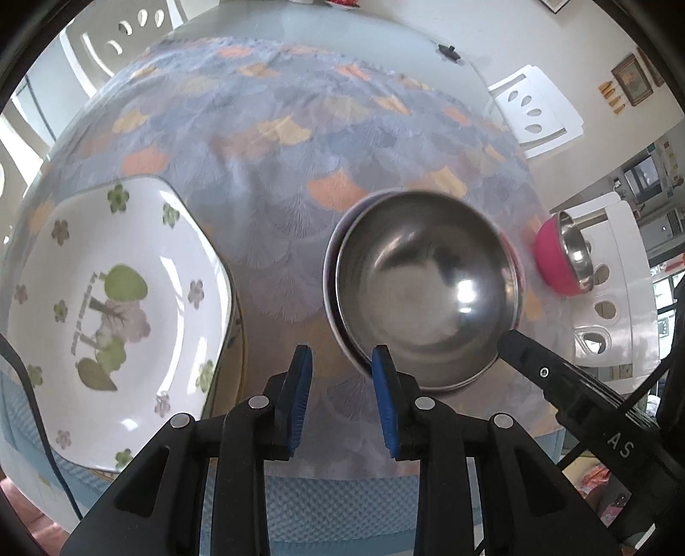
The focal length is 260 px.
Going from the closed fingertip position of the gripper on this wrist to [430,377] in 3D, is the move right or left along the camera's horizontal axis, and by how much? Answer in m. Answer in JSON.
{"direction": "right", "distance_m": 0.054}

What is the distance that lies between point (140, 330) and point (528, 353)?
22.2 centimetres

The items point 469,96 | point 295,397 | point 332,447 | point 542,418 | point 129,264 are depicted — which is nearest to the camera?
point 295,397

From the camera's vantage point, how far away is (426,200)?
153mm

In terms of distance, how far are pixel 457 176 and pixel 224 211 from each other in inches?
10.31

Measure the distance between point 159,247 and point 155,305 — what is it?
1.45 inches

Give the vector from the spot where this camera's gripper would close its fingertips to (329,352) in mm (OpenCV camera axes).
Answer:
(-7, 12, 50)

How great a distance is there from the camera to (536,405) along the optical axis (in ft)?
0.74

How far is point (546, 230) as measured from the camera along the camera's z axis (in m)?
0.26

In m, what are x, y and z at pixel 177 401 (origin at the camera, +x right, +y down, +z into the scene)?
(-0.088, 0.063, 0.113)

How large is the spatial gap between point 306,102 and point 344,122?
2.04 inches

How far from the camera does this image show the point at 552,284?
0.26 meters

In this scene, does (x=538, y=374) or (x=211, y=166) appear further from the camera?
(x=211, y=166)

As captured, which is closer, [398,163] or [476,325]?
[476,325]

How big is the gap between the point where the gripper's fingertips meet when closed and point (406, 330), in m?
0.05

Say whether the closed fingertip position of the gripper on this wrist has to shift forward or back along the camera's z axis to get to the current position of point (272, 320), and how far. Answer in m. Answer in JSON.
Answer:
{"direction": "forward", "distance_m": 0.045}

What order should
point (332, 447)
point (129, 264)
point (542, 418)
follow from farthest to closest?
point (542, 418) > point (332, 447) > point (129, 264)

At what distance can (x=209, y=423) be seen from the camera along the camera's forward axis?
71mm

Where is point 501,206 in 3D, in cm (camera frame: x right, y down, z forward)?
(21.7, -10.5, 29.3)

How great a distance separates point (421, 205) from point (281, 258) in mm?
104

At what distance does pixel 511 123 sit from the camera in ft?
1.64

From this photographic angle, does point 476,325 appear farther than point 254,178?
No

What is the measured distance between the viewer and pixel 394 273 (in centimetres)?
16.2

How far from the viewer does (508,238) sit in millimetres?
278

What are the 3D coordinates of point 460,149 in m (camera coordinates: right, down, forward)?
(0.169, -0.191, 0.305)

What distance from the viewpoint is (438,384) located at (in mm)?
138

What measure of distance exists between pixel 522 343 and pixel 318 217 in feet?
0.56
